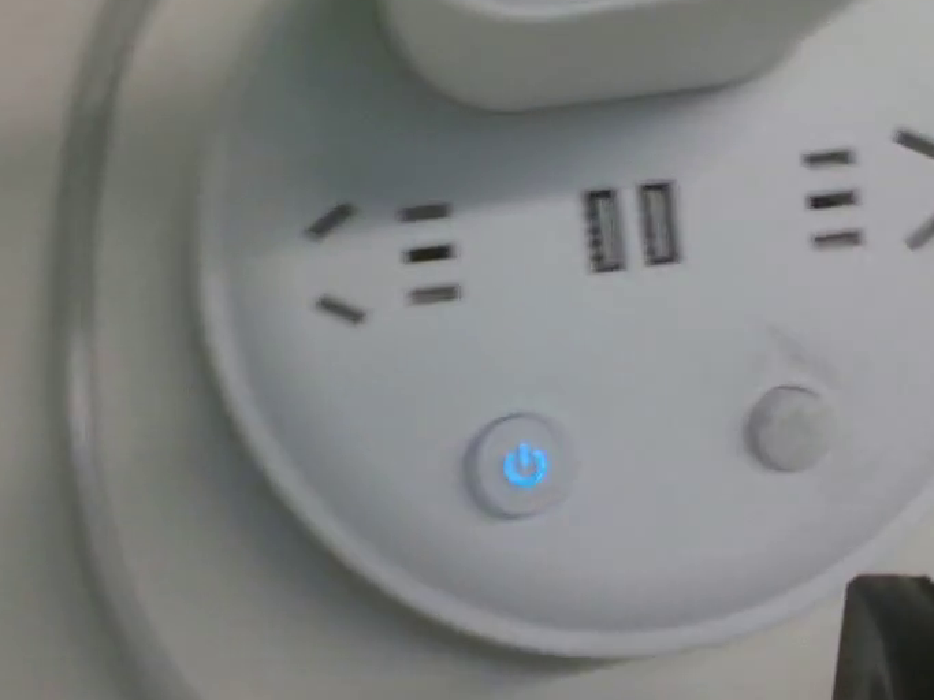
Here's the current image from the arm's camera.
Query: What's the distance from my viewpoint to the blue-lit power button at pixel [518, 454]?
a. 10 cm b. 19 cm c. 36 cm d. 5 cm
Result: b.
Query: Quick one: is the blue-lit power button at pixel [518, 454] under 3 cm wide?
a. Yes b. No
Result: a.
